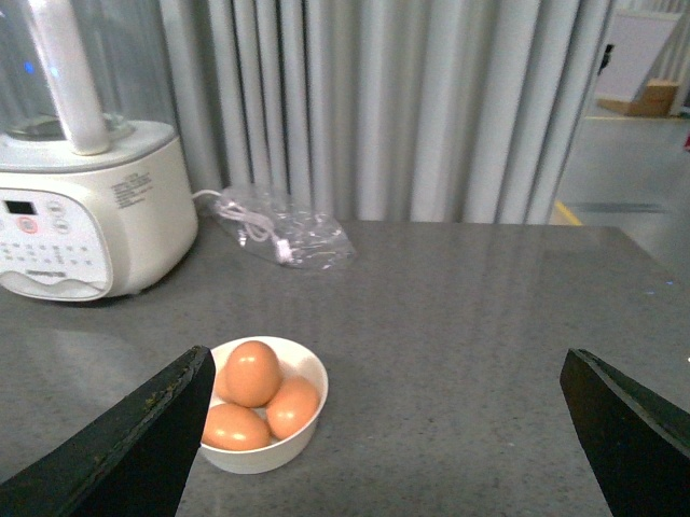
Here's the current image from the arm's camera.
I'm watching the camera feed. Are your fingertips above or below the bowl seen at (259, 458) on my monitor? above
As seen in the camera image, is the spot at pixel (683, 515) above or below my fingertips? below
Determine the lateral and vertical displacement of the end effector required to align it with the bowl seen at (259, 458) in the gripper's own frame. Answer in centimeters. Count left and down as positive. (6.9, 19.9)
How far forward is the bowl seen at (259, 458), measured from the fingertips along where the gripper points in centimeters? 11.5
